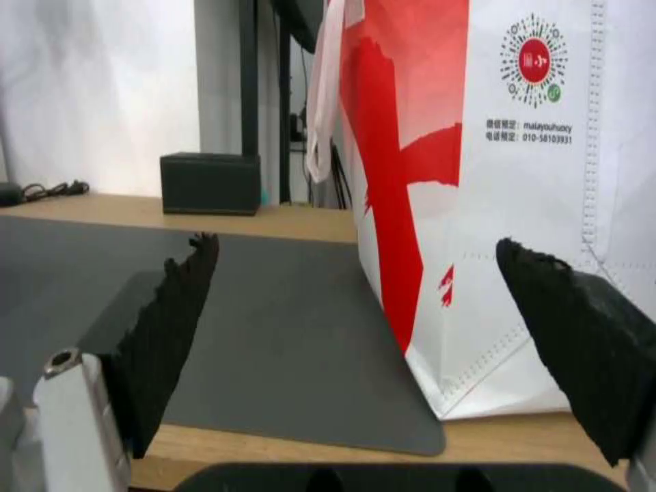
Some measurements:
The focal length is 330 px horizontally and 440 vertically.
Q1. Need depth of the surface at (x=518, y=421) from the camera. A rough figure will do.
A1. 24 cm

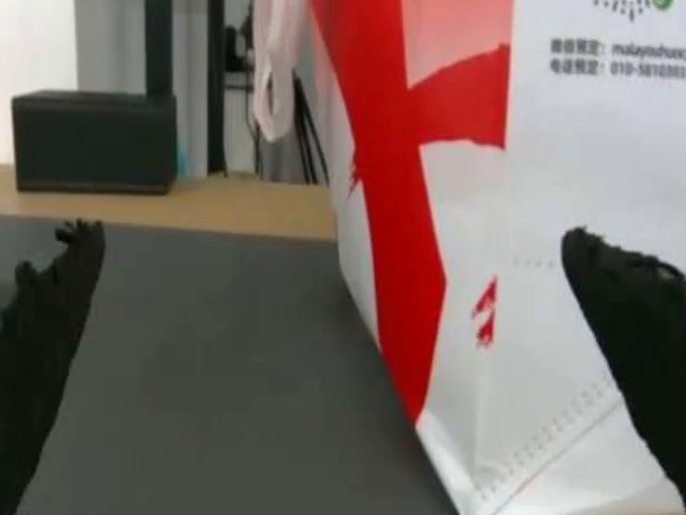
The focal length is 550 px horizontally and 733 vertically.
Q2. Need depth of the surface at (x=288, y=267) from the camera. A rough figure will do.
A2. 52 cm

